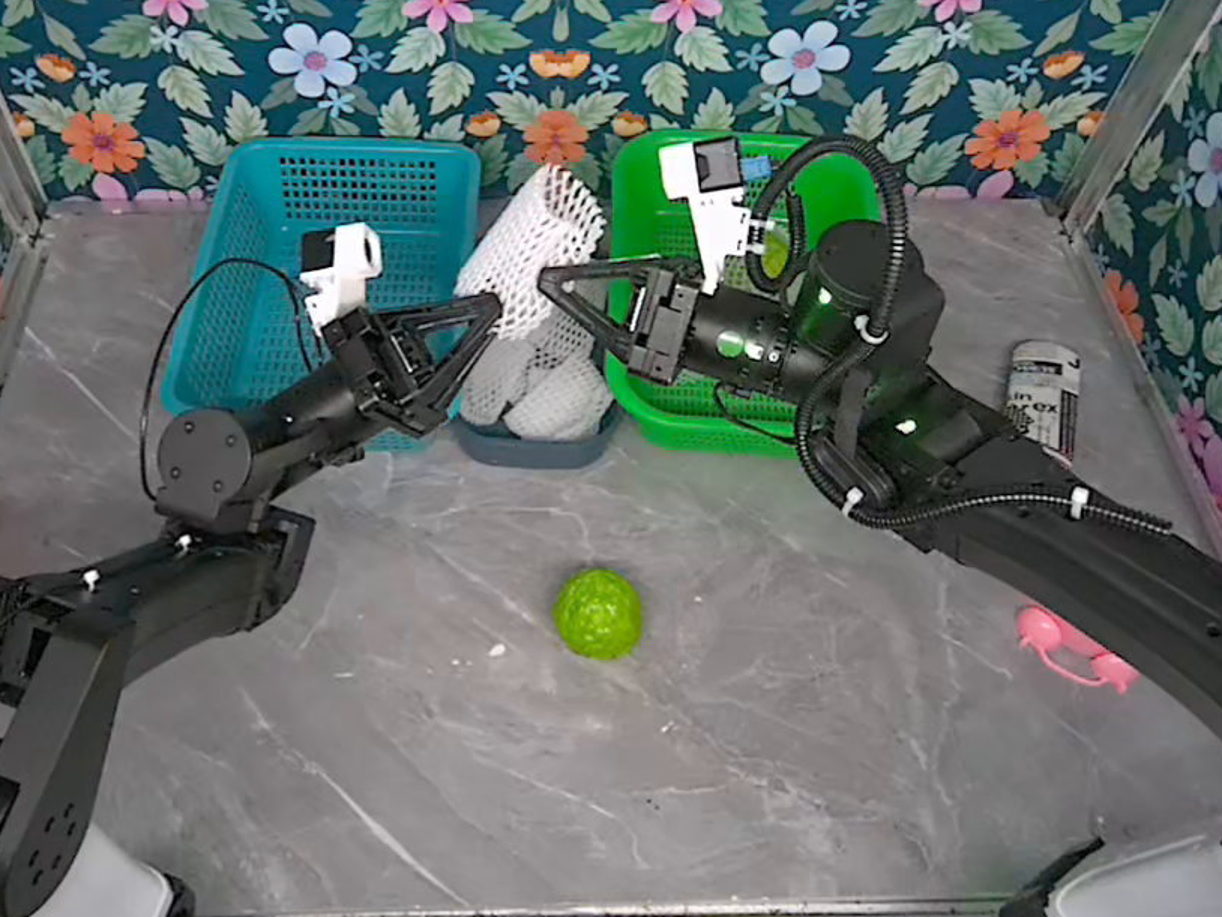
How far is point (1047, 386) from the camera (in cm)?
103.5
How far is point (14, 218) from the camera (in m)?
1.238
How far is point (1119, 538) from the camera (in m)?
0.518
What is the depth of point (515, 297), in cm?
69.0
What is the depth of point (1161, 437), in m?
1.093
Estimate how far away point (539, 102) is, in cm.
116.0
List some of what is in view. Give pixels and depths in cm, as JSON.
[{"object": "green custard apple at edge", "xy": [601, 614], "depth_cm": 87.0}, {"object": "striped drink can", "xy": [1047, 374], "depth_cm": 104.1}, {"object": "grey bin of nets", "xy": [493, 447], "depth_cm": 102.3}]
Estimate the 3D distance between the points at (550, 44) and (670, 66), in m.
0.128
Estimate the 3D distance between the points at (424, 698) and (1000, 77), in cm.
83.8
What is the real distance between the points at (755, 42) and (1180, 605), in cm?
74.2
